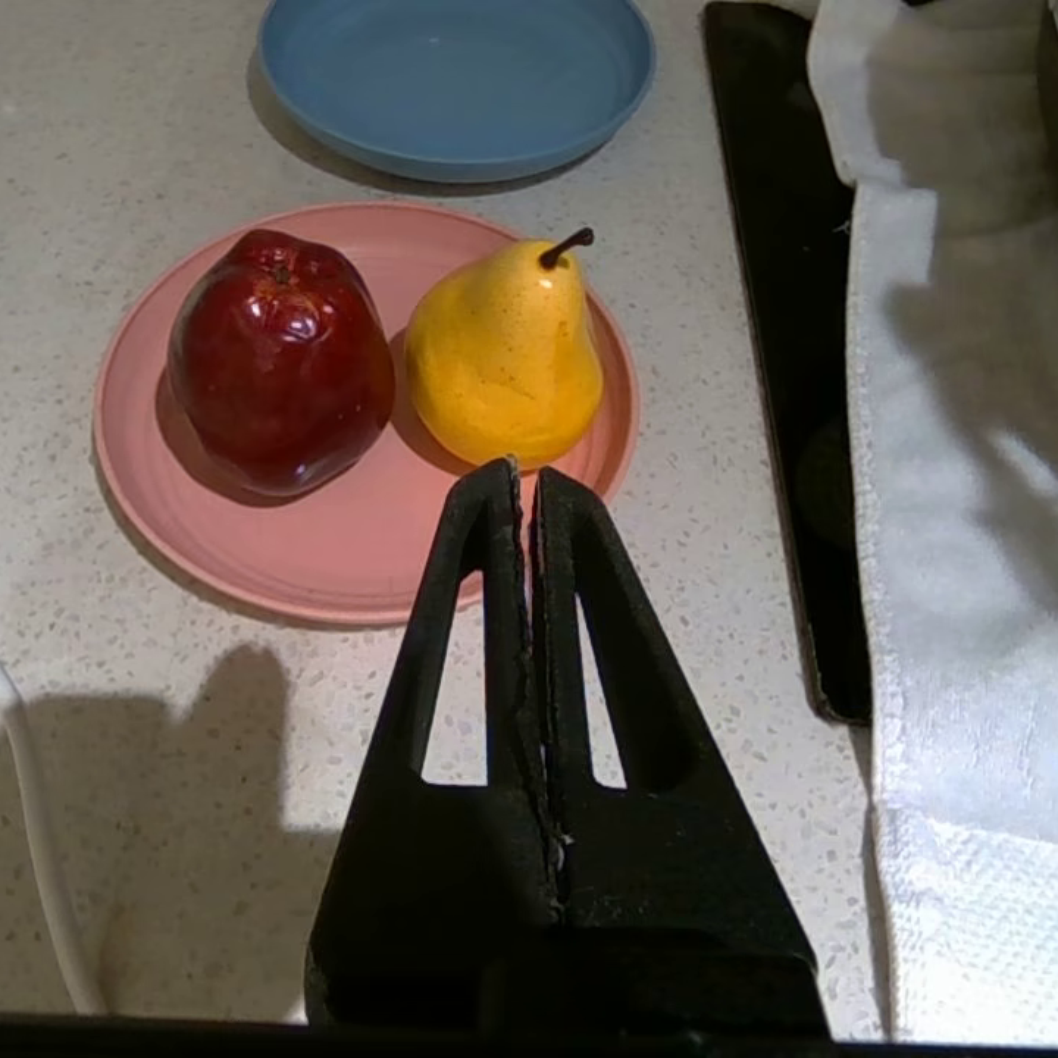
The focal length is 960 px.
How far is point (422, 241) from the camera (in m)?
0.414
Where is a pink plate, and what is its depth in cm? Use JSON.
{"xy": [316, 556], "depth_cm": 33.5}
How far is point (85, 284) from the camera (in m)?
0.411
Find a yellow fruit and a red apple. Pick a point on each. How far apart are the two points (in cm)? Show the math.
Yellow fruit: at (498, 340), depth ~ 30.6 cm
Red apple: at (276, 340), depth ~ 28.5 cm
Offset across the image ~ 6.8 cm
Depth offset = 30.6 - 28.5 = 2.1 cm
Distance = sqrt(offset across the image**2 + depth offset**2) = sqrt(6.8**2 + 2.1**2) = 7.1 cm
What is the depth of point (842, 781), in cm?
30.7
